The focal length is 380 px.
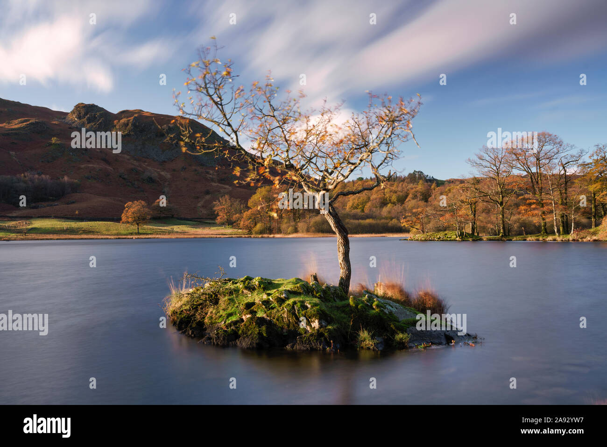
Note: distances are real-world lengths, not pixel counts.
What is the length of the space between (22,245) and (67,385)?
6320 cm

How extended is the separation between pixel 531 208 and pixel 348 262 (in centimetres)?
4735

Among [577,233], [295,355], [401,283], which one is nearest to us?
[295,355]

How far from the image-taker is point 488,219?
57.5 m

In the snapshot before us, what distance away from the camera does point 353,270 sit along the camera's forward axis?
75.0 feet

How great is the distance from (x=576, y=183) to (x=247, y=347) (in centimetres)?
5812

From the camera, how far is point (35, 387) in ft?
24.1

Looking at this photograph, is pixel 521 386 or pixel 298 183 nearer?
pixel 521 386

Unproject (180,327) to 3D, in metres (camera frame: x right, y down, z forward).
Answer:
(-3.63, 3.09, 11.16)

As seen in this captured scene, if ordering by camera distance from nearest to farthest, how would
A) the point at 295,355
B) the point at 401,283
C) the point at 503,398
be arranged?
1. the point at 503,398
2. the point at 295,355
3. the point at 401,283

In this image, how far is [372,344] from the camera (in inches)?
345

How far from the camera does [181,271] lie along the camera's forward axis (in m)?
26.8

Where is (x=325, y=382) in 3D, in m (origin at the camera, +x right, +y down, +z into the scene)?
(0.42, 2.99, 7.07)

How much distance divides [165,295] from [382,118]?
12.8 meters

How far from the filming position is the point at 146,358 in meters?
8.86

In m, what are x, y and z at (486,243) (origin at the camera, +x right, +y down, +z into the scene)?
(23.32, 2.50, 48.06)

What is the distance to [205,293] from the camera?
11203 millimetres

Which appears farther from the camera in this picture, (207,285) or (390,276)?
(390,276)

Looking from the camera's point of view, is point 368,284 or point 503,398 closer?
point 503,398

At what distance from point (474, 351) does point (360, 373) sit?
3168mm

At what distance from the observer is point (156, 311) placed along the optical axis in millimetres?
14312

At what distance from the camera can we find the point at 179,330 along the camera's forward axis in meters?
11.0
